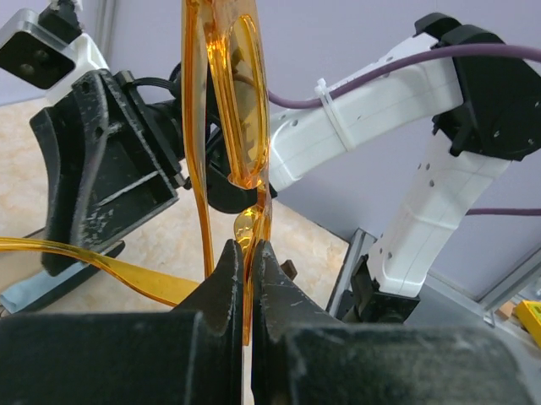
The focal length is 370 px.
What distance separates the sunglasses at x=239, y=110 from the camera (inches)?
4.1
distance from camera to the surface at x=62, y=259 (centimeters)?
20.3
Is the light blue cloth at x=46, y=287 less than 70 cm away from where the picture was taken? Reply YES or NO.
YES
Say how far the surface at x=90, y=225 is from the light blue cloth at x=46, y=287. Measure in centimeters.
28.3
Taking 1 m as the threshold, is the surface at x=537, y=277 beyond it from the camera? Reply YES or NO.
NO
